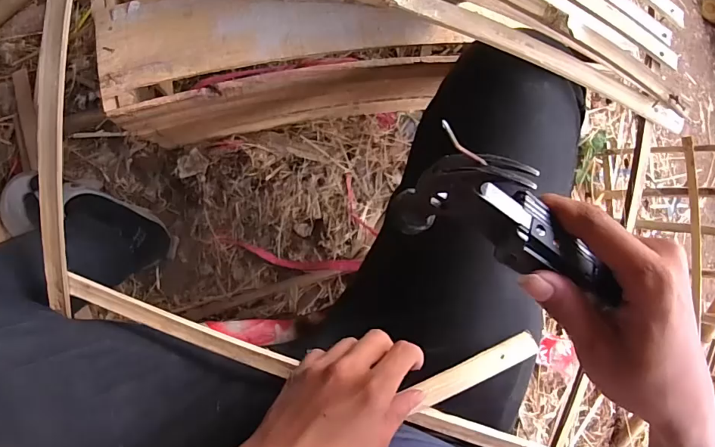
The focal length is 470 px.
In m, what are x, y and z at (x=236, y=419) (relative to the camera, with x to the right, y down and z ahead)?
(-0.105, 0.169, 0.370)

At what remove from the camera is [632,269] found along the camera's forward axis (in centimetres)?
18.1

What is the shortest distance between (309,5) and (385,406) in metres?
0.346

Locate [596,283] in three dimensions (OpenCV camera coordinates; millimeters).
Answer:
(122, 25, 213)

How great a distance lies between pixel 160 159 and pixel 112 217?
160 millimetres

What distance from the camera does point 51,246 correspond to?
1.130 feet

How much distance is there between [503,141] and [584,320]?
0.174 m

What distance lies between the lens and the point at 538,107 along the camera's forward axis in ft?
1.094

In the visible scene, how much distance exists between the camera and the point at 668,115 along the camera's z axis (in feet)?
1.127

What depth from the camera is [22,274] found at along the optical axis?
36.1 centimetres

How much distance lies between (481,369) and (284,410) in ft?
0.508

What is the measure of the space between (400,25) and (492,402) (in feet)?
1.161

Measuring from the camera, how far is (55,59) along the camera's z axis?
11.52 inches

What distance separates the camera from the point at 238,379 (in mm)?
396

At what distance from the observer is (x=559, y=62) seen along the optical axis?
328 mm

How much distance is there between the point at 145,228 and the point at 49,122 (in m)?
0.318

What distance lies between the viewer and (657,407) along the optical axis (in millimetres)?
187

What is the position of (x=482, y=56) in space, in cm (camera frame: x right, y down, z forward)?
(10.3, -14.0, 35.8)
